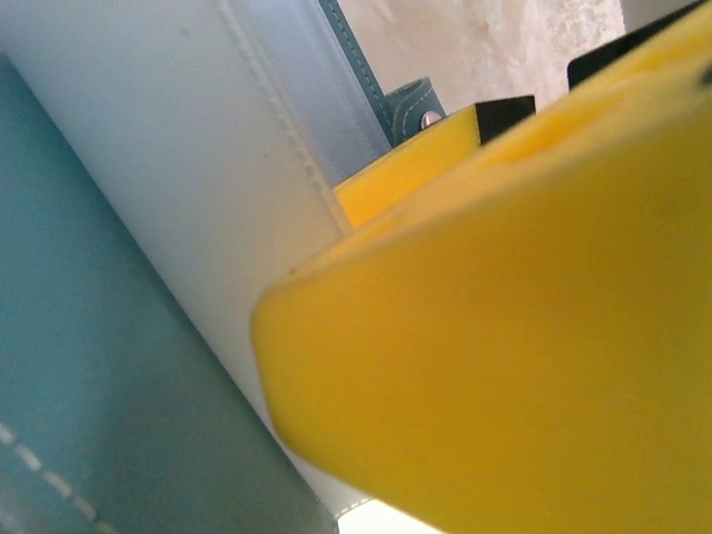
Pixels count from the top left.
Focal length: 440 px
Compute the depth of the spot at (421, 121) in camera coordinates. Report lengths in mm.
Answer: approximately 131 millimeters
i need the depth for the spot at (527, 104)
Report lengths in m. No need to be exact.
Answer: approximately 0.10 meters
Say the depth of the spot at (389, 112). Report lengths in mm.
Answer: approximately 125 millimeters
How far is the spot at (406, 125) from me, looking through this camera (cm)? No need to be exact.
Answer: approximately 13 centimeters
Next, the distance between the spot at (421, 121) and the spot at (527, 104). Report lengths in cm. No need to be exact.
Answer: approximately 4 centimeters
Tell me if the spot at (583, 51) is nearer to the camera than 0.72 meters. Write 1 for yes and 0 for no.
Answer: 1
